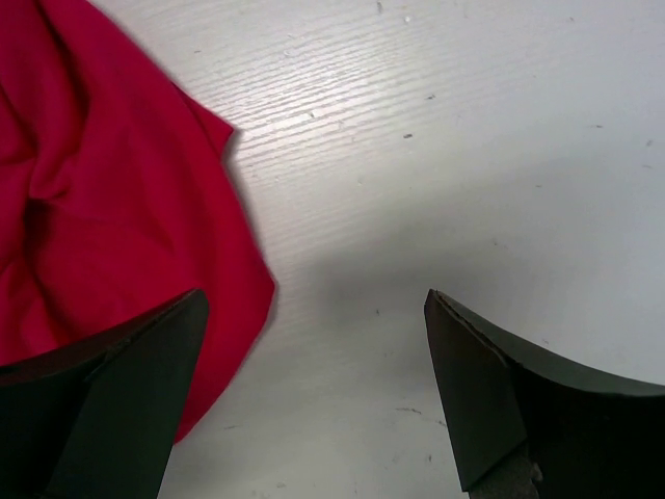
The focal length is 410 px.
Question: Which is the closer of the two, pixel column 500, row 399 or pixel column 49, row 310?
Answer: pixel column 500, row 399

Question: Camera-to-pixel column 379, row 176 range, in millimetres? Spell it out.
Answer: two hundred eighteen millimetres

Question: What distance separates pixel column 383, row 390 from the camera, in millimetres? Spell it out.
Answer: two hundred forty-seven millimetres

Question: Check whether the distance from the camera to pixel column 643, row 54 exceeds 450 millimetres. Reply YES or NO.
Answer: NO

